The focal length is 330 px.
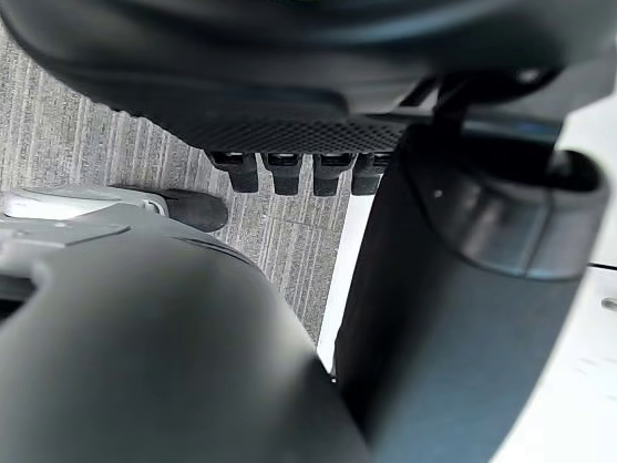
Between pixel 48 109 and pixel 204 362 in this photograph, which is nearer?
pixel 204 362

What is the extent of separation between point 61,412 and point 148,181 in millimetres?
568

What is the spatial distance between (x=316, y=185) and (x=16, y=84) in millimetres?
554

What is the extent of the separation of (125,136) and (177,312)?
56.8cm

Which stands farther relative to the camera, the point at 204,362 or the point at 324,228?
the point at 324,228

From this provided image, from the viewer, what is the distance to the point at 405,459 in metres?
0.050

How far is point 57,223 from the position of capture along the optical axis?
7.7 centimetres

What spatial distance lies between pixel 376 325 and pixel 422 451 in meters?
0.021

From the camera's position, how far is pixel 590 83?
49mm

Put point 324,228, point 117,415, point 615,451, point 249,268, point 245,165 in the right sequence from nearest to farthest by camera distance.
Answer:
point 117,415, point 249,268, point 245,165, point 615,451, point 324,228

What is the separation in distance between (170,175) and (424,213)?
57.5 cm

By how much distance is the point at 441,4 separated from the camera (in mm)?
40

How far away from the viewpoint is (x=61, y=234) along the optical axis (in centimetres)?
7.0

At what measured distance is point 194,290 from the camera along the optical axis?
0.064m

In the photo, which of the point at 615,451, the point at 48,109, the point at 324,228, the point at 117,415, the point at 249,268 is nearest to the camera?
the point at 117,415

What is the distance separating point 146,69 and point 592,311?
1.166 feet

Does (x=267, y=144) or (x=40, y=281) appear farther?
(x=267, y=144)

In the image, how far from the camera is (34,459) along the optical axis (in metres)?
0.035

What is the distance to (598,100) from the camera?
51 millimetres

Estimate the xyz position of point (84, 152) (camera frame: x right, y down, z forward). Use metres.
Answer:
(-0.342, -0.121, 0.513)

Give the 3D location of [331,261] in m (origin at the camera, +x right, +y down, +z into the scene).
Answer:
(0.048, 0.061, 0.660)

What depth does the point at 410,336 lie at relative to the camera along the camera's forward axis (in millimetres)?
45

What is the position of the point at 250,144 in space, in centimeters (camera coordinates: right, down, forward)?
(-1.5, -2.2, 8.6)
